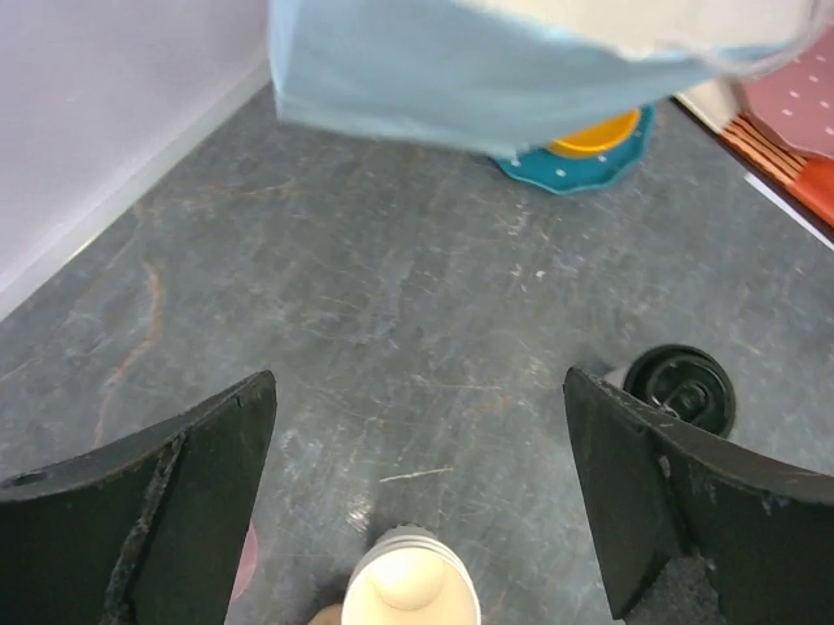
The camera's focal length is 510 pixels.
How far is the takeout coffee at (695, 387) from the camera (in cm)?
36.6
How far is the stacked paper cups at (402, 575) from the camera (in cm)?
33.1
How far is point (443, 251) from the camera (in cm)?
52.0
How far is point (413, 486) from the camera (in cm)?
47.6
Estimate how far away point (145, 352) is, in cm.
48.7
